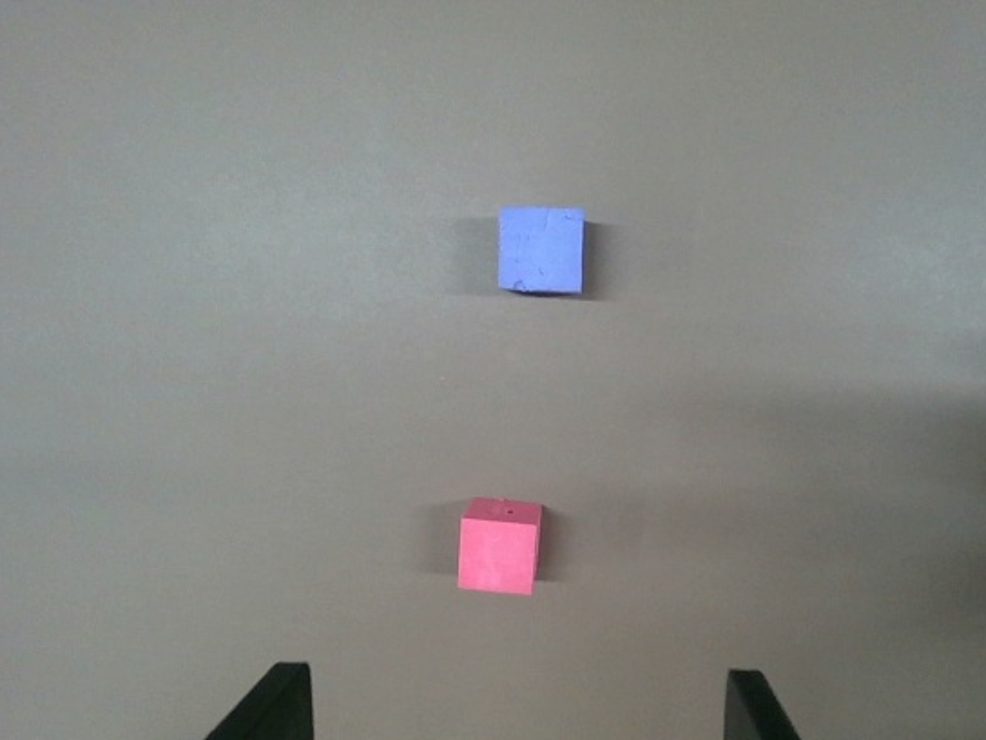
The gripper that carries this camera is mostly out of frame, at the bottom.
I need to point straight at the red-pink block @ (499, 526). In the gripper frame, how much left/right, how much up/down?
left by 4.1 cm, down by 3.7 cm
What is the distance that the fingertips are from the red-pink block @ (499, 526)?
38.9 cm
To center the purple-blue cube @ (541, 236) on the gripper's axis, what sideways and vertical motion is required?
left by 0.7 cm, up by 18.1 cm
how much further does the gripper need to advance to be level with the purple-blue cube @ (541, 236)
36.3 cm
